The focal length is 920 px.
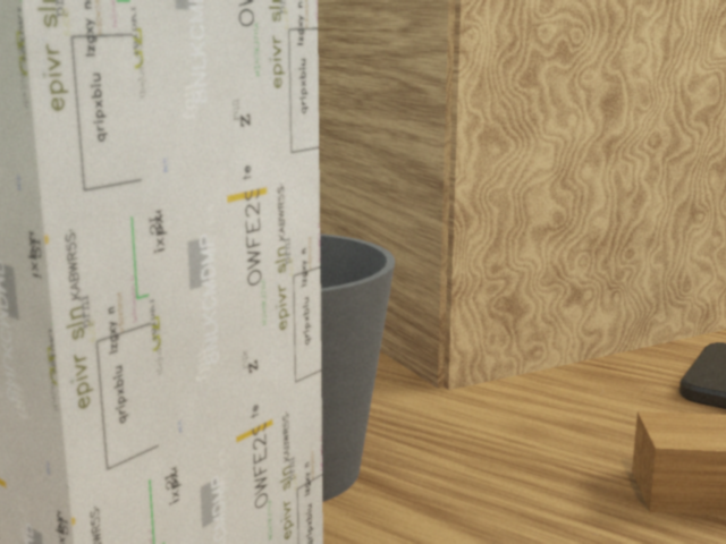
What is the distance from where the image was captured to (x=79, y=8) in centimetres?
19.6

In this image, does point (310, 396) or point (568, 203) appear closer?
point (310, 396)

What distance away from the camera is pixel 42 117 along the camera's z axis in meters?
0.193

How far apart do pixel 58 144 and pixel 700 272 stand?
16.02 inches

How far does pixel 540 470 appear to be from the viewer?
0.373 metres

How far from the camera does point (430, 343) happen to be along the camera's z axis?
45.3 cm

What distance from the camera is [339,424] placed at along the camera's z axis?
33.8 centimetres

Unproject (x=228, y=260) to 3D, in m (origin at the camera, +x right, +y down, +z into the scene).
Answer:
(-0.036, -0.003, 0.245)

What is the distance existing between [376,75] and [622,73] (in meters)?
0.121

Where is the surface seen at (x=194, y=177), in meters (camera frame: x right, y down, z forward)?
(-0.042, -0.024, 0.230)

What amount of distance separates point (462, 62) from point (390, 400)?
0.524 feet

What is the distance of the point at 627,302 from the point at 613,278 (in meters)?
0.019

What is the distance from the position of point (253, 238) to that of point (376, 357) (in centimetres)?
11.0

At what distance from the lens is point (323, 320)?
315mm

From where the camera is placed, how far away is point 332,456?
0.342m

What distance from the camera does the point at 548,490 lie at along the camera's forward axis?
1.176 ft

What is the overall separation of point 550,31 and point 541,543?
0.231 metres

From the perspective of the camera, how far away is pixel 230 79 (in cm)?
23.5

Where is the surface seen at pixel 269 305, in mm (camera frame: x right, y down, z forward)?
(-27, 10, 262)
